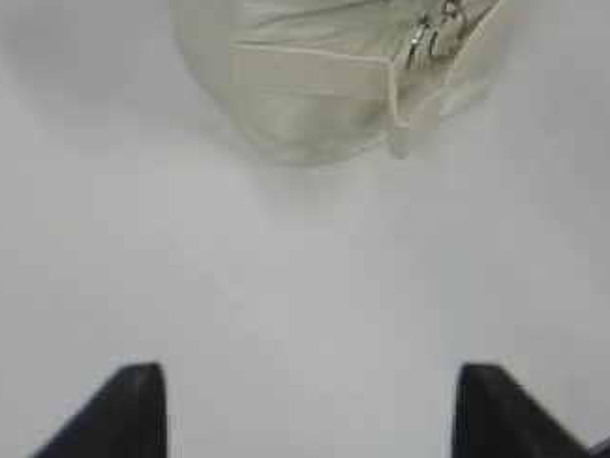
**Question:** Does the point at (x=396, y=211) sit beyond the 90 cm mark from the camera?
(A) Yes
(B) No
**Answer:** (B)

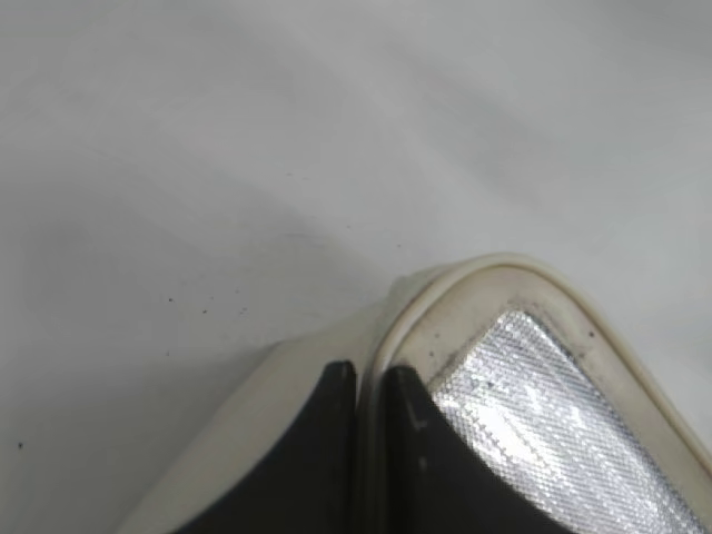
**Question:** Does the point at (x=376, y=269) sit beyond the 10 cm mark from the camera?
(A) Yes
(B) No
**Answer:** (A)

